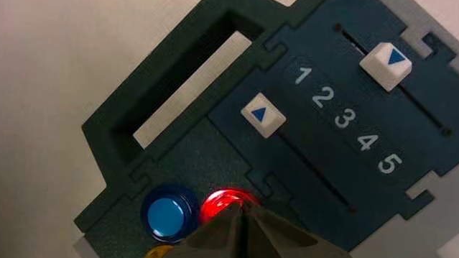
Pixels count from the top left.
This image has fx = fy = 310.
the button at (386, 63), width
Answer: 1.8 centimetres
